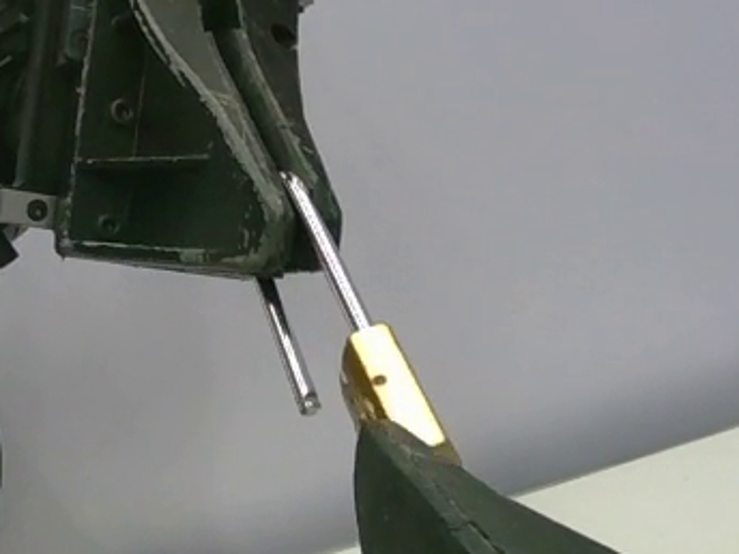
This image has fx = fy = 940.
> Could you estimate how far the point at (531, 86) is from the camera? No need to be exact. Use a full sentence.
The distance from the camera to the point at (531, 86) is 79 cm.
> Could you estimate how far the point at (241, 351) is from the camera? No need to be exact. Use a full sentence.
The distance from the camera to the point at (241, 351) is 81 cm.
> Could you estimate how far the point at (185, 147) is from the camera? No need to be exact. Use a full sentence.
The distance from the camera to the point at (185, 147) is 22 cm.
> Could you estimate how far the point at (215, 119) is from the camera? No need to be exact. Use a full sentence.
The distance from the camera to the point at (215, 119) is 20 cm.
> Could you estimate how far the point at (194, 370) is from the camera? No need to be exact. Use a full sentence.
The distance from the camera to the point at (194, 370) is 81 cm.
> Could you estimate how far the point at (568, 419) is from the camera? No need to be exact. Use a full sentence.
The distance from the camera to the point at (568, 419) is 93 cm.
